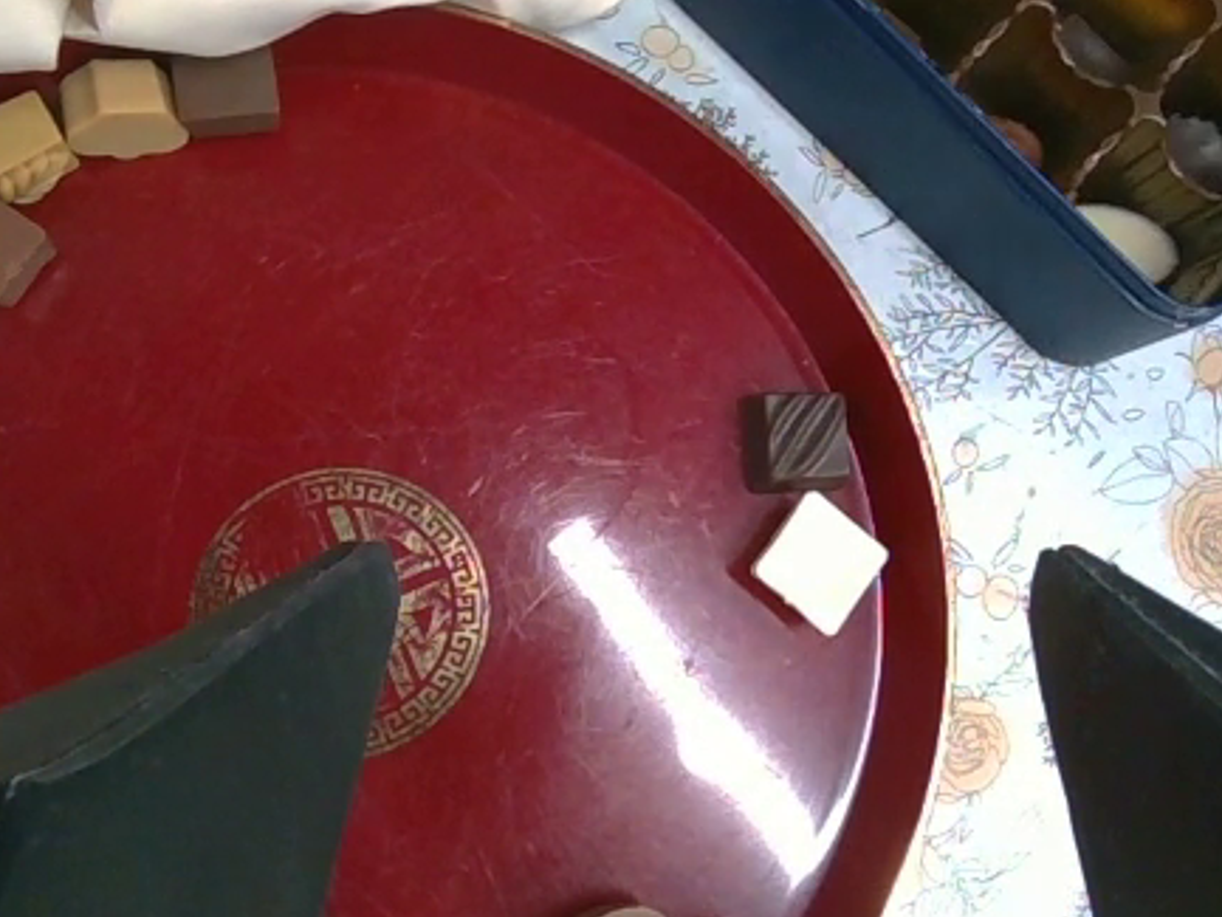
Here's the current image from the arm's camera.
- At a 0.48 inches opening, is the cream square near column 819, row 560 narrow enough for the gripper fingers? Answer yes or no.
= No
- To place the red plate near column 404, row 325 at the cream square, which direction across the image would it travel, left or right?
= right
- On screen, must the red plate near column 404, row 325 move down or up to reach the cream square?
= down
